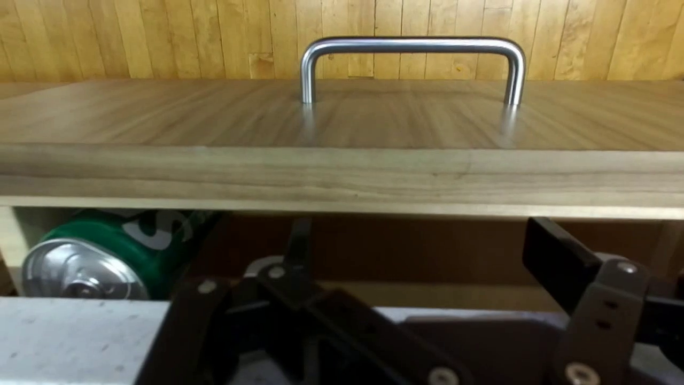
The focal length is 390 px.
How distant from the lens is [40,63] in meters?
0.931

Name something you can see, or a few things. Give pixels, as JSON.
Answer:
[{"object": "bent steel bar handle", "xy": [414, 46]}]

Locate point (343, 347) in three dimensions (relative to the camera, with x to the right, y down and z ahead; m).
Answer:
(0.000, 0.033, 0.082)

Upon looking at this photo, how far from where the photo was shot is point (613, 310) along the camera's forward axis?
0.289ft

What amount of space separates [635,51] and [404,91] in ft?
2.925

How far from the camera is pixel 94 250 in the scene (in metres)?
0.155

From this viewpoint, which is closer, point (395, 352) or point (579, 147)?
point (395, 352)

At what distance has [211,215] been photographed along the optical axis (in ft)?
0.730

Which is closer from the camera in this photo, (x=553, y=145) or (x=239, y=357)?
(x=239, y=357)

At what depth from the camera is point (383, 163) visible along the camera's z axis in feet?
0.432

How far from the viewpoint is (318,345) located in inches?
3.54

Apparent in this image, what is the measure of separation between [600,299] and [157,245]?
0.163 m

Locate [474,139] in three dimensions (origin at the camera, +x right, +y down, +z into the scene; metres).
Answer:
(0.046, -0.017, 0.140)

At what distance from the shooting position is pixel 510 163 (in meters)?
0.130

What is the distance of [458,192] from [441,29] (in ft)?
2.668

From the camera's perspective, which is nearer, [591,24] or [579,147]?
[579,147]

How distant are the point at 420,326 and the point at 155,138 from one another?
11.1cm

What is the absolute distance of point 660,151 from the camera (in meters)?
0.127
